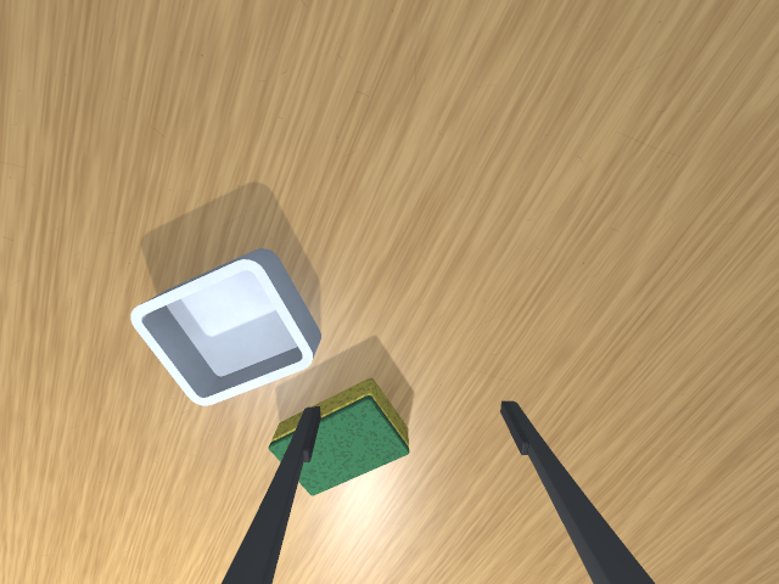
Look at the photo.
Is the target, the sponge, left or right of where the fingers are? Tell me briefly.

Looks like left.

Could you tell me the side and height adjustment to line the gripper up with the spot at pixel 218,10? Answer in a sentence.

Slide 4.3 in to the left and 7.3 in up.

What's the straight-line gap from fingertip to the tray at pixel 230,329? Tell me briefly.

Around 7.9 in to the tray.

fingers -> the spot at pixel 735,1: lateral, vertical, depth? Reply in plain English.

Should be 7.9 in to the right, 7.4 in up and 5.1 in forward.

Which side would I find the spot at pixel 323,374 on relative to my fingers, left or right? Answer in a sentence.

Pretty sure it's left.

How much does the wrist need to advance for the fingertips to be even with the spot at pixel 323,374? Tell me briefly.

Around 5.7 in to go.

The sponge: still ahead of the fingertips after they advance 10 in in the direction they face? Return a boolean.

false

